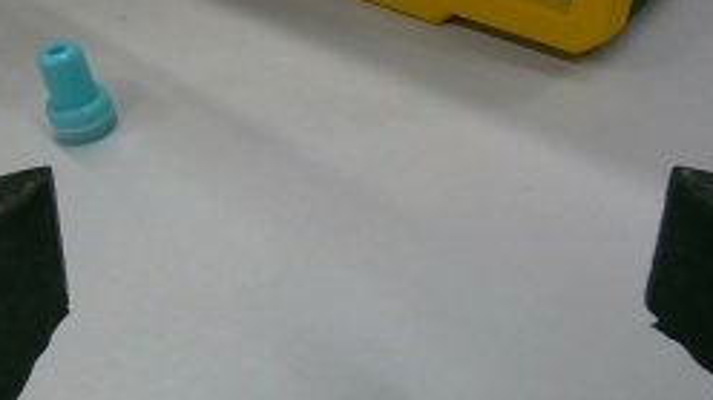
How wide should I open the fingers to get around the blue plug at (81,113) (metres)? It's about 0.020 m across.
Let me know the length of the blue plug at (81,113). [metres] Maybe 0.039 m.
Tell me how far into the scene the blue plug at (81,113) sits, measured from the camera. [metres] It's 0.244 m away.
